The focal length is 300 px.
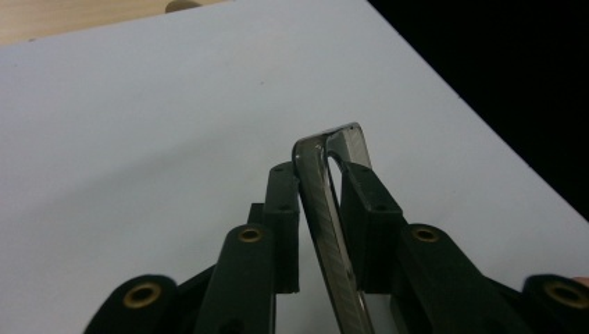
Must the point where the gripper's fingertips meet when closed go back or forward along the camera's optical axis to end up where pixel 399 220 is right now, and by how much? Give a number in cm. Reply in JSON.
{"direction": "back", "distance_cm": 3.7}

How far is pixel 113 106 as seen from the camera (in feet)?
0.799

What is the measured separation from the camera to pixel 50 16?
0.935ft

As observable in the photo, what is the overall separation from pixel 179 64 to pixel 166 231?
0.160m

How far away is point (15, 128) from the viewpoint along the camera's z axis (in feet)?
0.694

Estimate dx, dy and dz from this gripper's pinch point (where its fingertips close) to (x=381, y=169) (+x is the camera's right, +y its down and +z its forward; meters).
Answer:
(0.080, -0.006, 0.196)

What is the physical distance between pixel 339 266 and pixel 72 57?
0.927 feet

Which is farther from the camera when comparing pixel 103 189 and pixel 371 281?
pixel 103 189

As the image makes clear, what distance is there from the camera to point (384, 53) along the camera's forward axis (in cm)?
39.8

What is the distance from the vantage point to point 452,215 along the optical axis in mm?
314

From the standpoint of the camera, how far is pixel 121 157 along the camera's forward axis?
22.7 centimetres

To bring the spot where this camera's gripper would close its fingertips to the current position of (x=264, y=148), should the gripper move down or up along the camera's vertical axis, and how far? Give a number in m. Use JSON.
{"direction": "up", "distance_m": 0.025}

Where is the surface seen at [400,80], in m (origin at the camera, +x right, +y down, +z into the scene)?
(0.136, -0.112, 0.385)

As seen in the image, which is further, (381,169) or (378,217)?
(381,169)

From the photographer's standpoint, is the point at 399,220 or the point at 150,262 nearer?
the point at 399,220

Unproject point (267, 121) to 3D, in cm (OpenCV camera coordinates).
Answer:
(-2.6, -4.4, 28.9)

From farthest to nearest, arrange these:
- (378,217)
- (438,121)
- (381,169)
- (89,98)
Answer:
(438,121)
(381,169)
(89,98)
(378,217)

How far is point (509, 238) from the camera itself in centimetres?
32.7

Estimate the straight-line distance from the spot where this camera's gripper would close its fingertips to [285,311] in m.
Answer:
0.143

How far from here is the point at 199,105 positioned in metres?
0.272

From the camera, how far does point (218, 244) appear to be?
0.223 meters

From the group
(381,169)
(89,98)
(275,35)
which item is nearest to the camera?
(89,98)

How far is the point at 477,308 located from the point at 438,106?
0.385m

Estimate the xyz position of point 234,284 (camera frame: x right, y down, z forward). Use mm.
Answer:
(-11, 22, 56)

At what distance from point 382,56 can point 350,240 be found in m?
0.361

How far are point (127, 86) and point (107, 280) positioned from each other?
0.514ft

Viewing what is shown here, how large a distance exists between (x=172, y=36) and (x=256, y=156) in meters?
0.150
